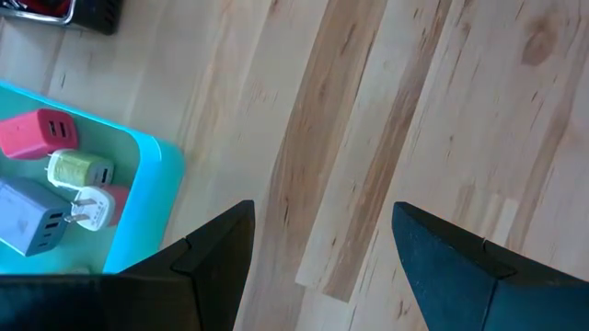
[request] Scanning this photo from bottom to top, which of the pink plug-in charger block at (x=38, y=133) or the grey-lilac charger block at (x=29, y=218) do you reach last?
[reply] The pink plug-in charger block.
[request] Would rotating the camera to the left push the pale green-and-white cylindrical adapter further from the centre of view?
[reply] No.
